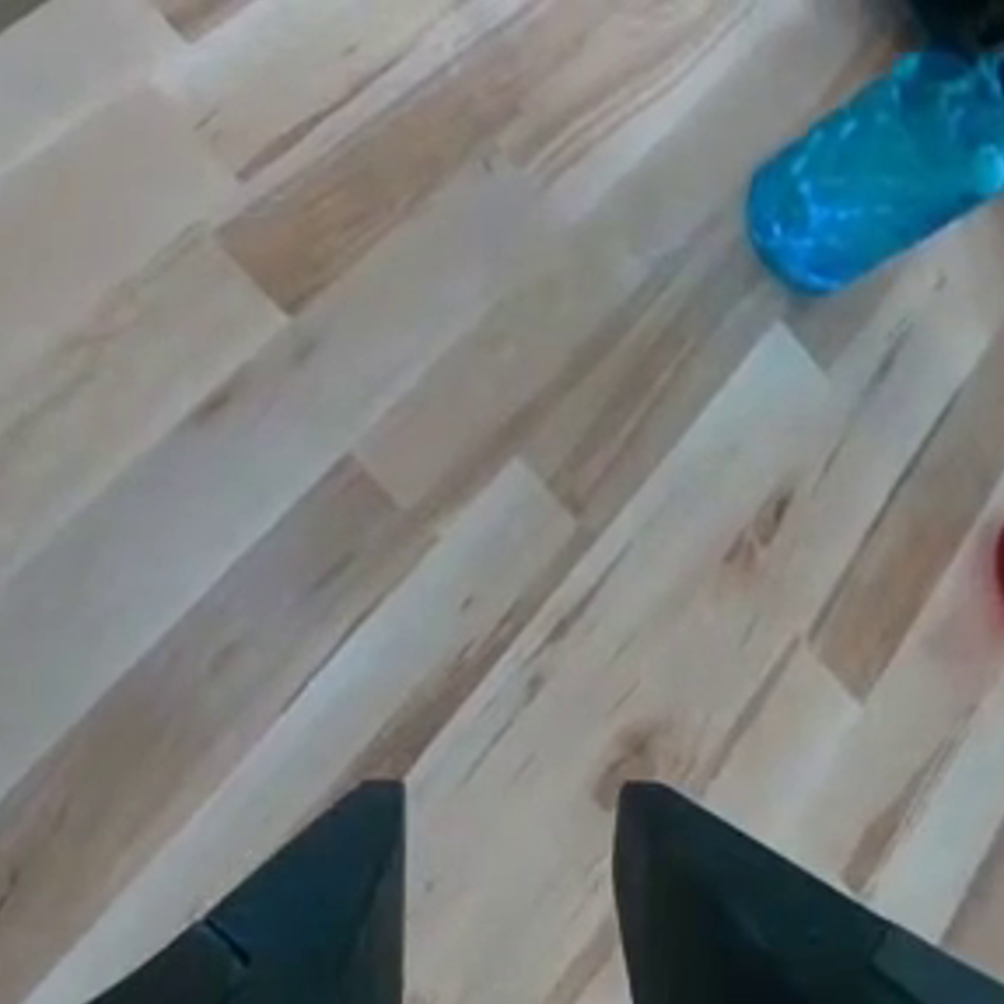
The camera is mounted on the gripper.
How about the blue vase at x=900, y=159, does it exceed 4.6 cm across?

Yep

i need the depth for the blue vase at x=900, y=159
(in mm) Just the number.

421

